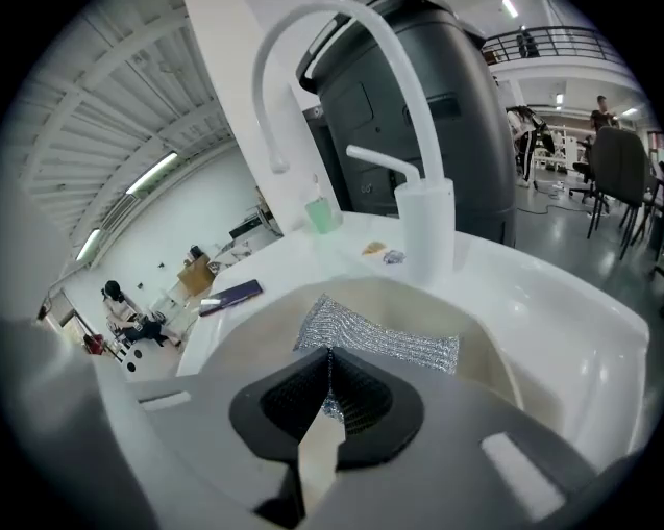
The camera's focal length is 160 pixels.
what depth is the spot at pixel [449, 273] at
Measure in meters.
About 0.15 m

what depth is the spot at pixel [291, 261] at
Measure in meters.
About 0.39 m

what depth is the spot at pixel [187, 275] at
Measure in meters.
About 2.76 m

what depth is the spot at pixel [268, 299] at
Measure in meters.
About 0.31 m

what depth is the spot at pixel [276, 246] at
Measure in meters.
About 0.50 m

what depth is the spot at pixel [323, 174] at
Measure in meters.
About 0.54 m

